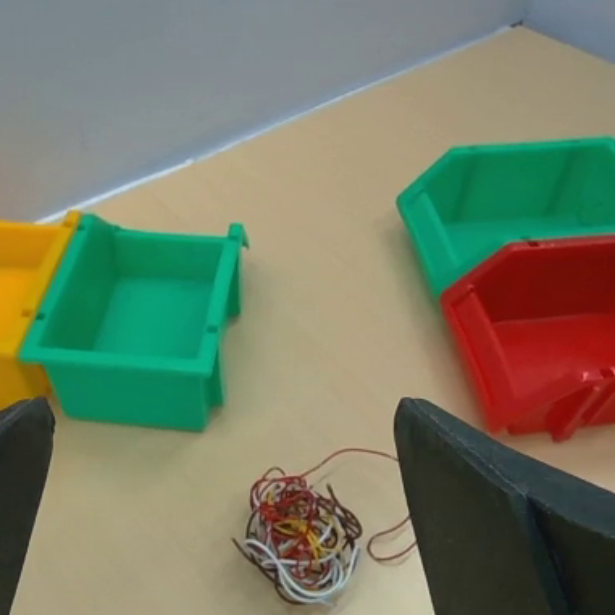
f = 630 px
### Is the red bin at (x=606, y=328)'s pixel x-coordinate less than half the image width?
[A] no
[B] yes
A

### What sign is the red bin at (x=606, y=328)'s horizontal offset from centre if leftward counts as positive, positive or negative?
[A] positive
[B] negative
B

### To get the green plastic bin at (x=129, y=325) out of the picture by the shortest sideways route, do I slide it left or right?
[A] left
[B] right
A

